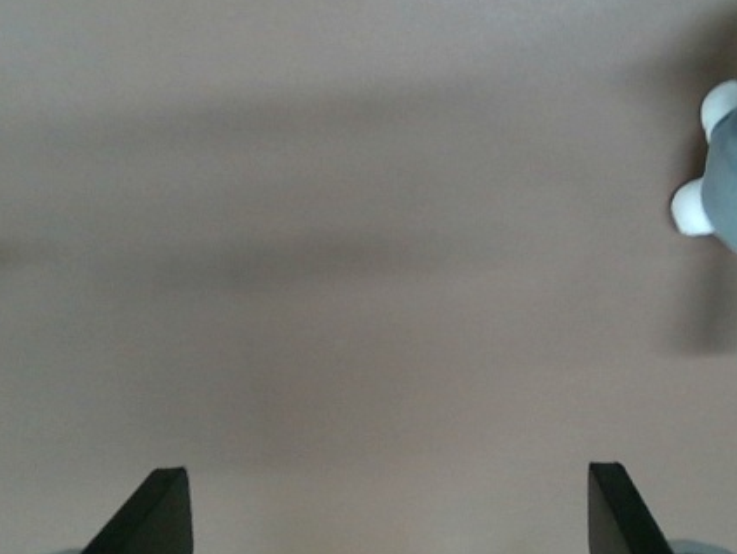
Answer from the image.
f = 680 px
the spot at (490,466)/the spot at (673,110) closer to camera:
The spot at (673,110)
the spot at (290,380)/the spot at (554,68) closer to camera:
The spot at (554,68)
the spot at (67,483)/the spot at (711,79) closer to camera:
The spot at (711,79)
